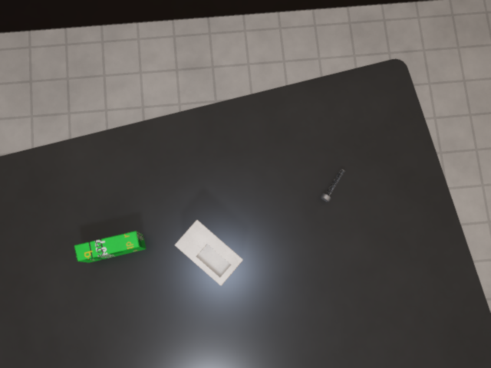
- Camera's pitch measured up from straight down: 10°
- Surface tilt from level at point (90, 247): 0°
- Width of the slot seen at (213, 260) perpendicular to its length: 17 millimetres
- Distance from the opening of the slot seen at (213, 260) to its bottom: 7 millimetres
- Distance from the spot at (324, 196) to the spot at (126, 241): 224 millimetres
